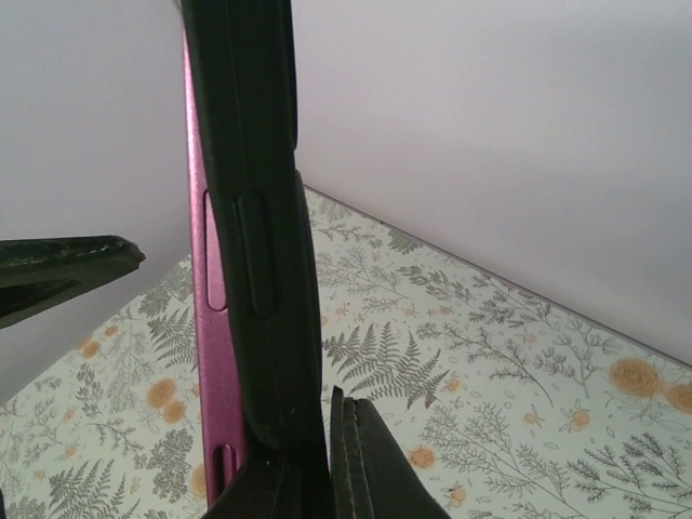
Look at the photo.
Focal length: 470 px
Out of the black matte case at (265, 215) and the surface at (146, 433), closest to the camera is the black matte case at (265, 215).
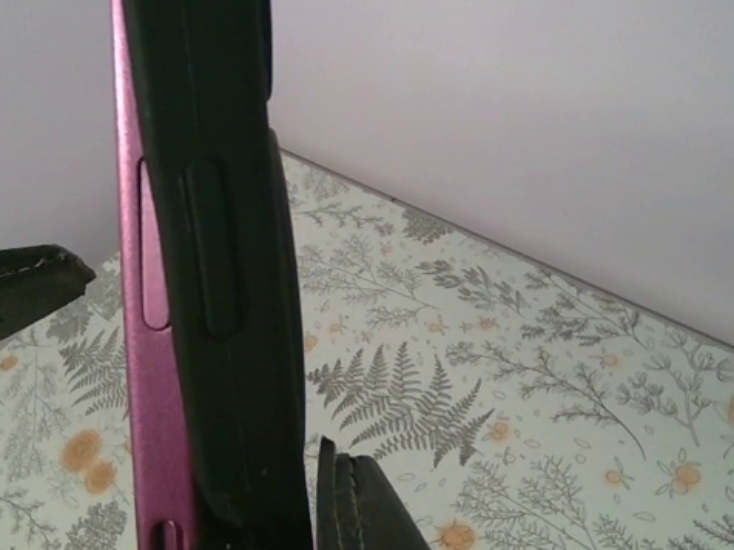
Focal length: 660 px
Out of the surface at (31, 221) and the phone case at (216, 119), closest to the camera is the phone case at (216, 119).
